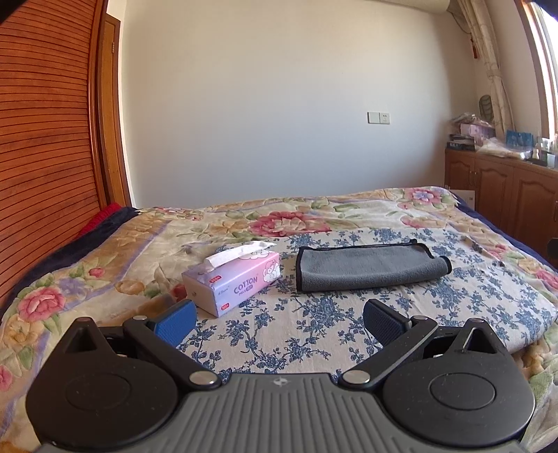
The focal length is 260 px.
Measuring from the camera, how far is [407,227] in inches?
29.53

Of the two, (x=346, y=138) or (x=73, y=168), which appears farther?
(x=346, y=138)

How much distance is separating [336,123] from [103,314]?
1726mm

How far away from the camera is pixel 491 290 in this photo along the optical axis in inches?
14.00

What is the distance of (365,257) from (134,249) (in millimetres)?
606

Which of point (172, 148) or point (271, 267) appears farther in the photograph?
point (172, 148)

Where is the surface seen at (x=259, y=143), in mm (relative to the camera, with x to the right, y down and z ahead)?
(-151, -676, 1700)

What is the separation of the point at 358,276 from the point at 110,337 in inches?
15.92

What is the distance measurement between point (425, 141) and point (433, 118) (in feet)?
0.686

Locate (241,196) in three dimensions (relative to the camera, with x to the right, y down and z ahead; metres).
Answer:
(-0.289, -0.322, 1.841)

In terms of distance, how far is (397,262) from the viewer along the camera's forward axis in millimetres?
488

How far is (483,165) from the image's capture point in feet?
4.066

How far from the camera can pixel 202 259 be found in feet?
2.147

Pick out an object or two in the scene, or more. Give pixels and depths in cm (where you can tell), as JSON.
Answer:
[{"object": "blue-flowered cloth", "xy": [314, 331], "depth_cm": 33.8}, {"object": "grey towel", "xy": [370, 267], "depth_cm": 48.2}, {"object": "wooden wardrobe", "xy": [45, 139]}, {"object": "pink tissue box", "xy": [234, 282], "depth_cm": 39.1}, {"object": "floral bedspread", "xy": [105, 251], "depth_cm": 61.4}]

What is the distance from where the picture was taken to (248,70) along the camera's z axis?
149.8 cm

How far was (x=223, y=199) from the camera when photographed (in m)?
1.850

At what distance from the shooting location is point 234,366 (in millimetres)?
284

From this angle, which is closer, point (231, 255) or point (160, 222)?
point (231, 255)
